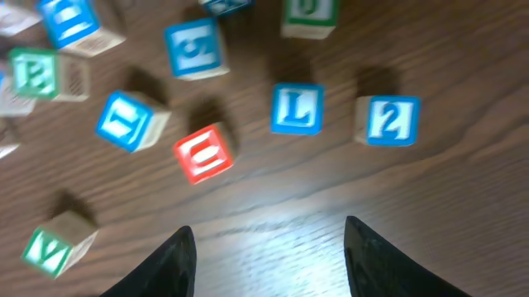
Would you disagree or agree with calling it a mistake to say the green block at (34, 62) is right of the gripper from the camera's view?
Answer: agree
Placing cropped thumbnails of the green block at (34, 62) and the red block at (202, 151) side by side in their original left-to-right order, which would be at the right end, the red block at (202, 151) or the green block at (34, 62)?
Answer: the red block
